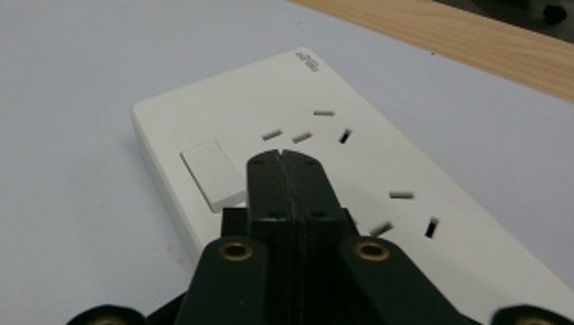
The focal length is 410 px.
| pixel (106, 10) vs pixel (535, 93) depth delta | 1.4 inches. |
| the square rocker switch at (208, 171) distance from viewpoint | 5.4 inches. |
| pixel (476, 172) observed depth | 7.0 inches. |
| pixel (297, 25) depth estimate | 9.6 inches. |
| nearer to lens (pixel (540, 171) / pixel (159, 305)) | Pixel (159, 305). |
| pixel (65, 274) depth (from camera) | 5.3 inches. |
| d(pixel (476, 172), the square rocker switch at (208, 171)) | 4.4 inches. |
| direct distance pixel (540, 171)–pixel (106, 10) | 9.8 inches. |
